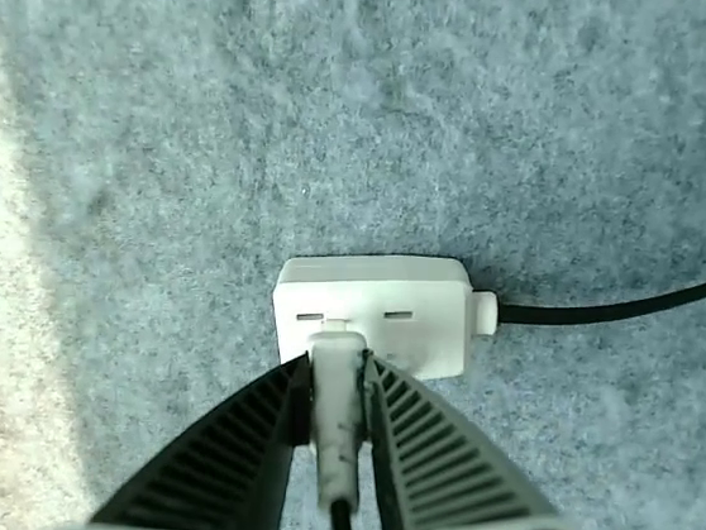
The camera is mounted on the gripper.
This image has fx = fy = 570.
### does the spot at (x=405, y=390) sit closer to the lens than the spot at (x=144, y=100) does
Return a boolean.
true

### Distance of the spot at (x=487, y=273) from camera < 7 cm? Return a boolean.
false

### Taking 33 cm as the threshold, is the spot at (x=309, y=273) beyond it from the camera? Return a boolean.
false

### distance camera the spot at (x=190, y=371)
Tell me briefly.
16.8 cm, roughly.

### Where along the depth axis is the spot at (x=605, y=291), counting from the camera? Tell me briefly.
Somewhere near 15.5 cm.

